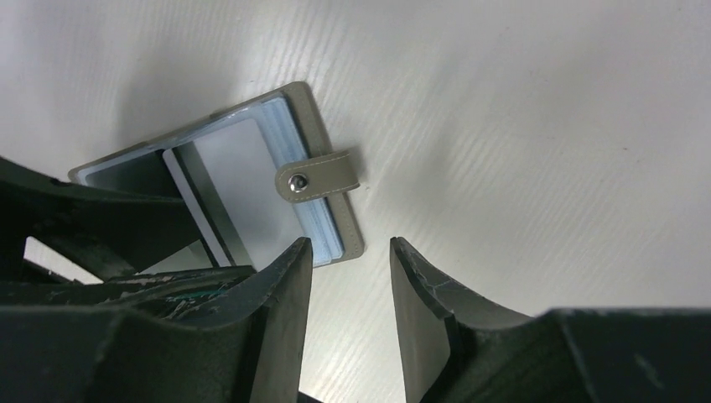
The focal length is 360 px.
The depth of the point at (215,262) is 8.6 inches.
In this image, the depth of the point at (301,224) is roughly 8.1 inches.
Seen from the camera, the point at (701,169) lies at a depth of 6.8 inches.
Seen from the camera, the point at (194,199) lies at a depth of 8.0 inches.
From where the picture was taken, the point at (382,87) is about 7.3 inches away.
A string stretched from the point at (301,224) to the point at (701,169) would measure 7.9 inches.
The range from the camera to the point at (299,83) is 7.6 inches.
